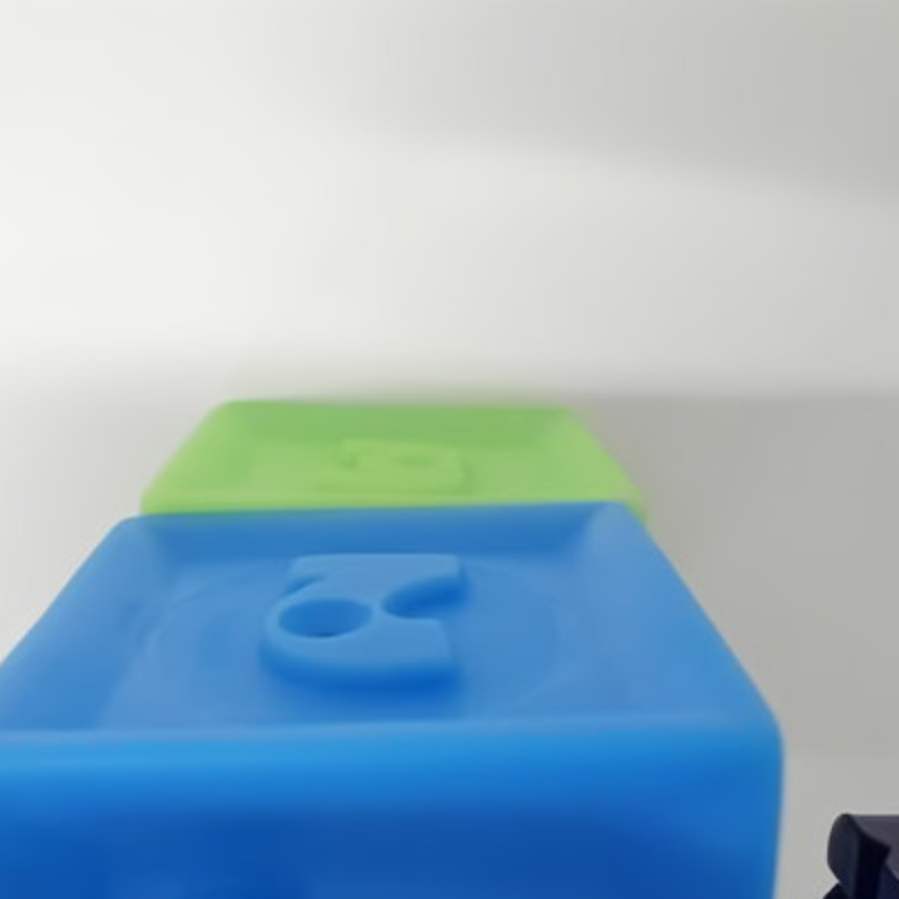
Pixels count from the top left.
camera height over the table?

It's 0.168 meters up.

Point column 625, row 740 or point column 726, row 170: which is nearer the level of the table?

It's point column 726, row 170.

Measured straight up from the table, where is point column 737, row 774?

Its height is 0.104 meters.

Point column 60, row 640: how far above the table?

It's 0.088 meters up.

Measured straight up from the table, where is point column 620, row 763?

It's 0.104 meters up.

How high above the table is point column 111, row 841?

Its height is 0.105 meters.

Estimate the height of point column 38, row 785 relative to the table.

It's 0.106 meters up.

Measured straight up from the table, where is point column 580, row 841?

Its height is 0.104 meters.

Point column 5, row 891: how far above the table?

Its height is 0.106 meters.

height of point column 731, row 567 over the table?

It's 0.000 meters up.

